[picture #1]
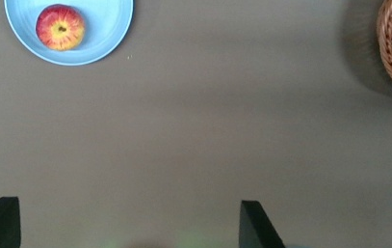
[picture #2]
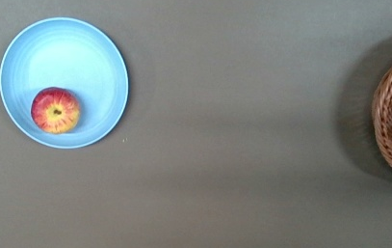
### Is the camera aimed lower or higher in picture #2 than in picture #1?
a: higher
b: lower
a

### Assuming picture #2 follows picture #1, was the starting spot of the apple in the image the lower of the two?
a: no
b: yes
a

